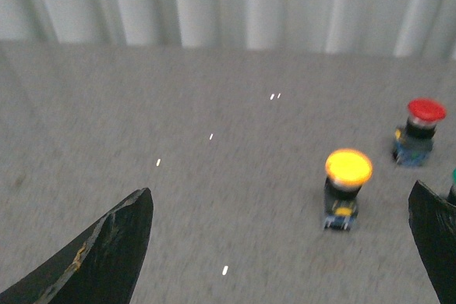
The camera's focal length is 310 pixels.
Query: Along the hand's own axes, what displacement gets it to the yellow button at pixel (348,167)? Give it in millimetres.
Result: 77 millimetres to the right, then 88 millimetres down, then 132 millimetres forward.
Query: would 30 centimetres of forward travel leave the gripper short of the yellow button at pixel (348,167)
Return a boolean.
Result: False
